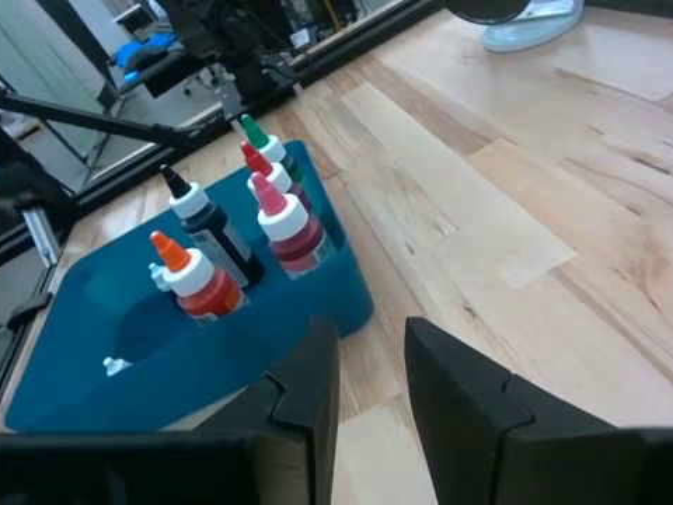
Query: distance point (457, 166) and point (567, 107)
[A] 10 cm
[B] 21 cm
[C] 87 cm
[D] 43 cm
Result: [A]
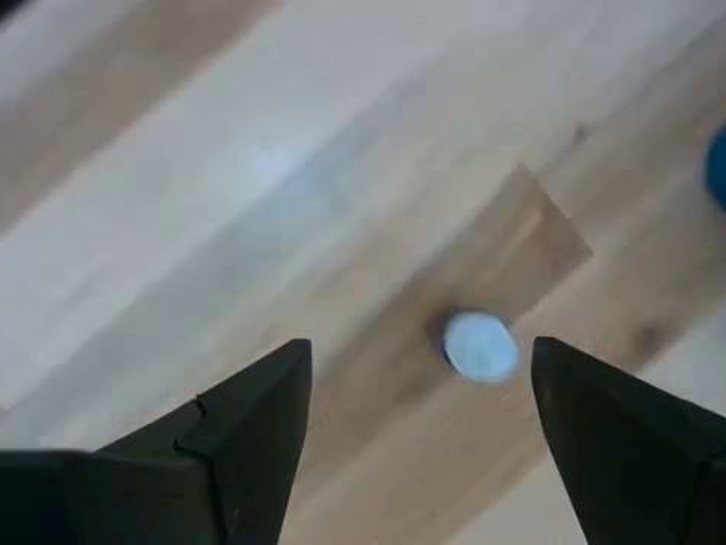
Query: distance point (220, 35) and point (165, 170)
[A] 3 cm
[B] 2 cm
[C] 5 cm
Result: [C]
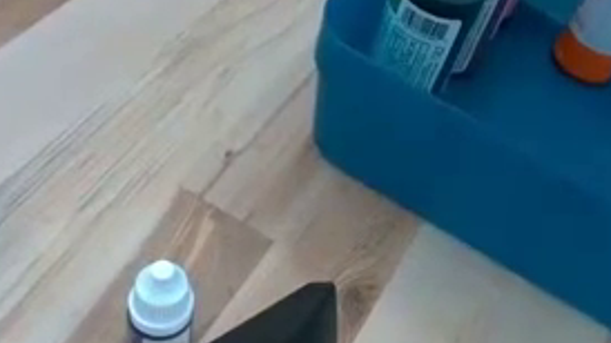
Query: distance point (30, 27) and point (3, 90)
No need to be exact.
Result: 3 cm
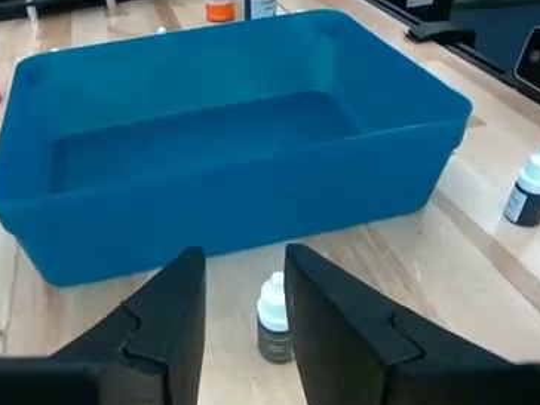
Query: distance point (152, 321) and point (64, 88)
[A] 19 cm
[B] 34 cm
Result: [B]
